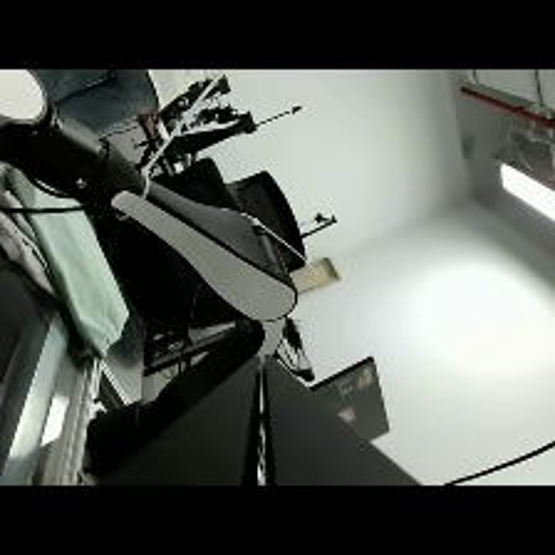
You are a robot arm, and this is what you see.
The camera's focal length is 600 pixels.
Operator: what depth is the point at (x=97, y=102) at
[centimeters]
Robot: 214.0cm.
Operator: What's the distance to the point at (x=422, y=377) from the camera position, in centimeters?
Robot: 374.7cm.
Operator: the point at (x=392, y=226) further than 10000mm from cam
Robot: No.
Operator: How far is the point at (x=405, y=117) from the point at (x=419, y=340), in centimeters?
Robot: 180.3cm.
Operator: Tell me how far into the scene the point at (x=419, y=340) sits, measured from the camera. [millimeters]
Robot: 4007mm.
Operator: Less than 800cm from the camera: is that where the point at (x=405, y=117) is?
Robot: Yes.
